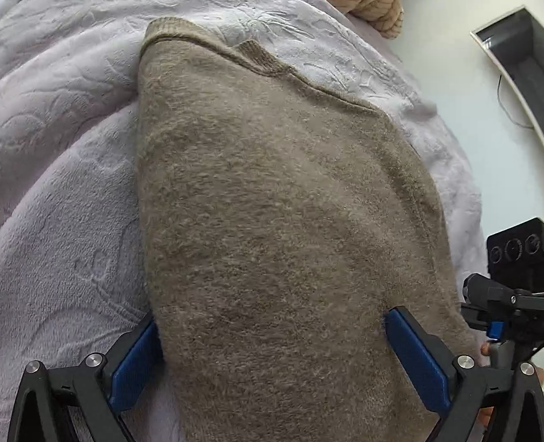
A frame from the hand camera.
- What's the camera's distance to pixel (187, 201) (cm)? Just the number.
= 7.2
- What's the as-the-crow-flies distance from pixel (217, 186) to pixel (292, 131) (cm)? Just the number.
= 5.4
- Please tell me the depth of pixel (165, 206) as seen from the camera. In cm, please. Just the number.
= 7.2
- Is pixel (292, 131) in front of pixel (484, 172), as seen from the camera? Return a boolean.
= True
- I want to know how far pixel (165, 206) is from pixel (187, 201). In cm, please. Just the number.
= 0.7
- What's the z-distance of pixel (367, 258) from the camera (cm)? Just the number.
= 10.0
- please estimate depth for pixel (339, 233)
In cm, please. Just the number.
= 9.4
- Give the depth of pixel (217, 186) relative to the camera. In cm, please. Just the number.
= 7.4
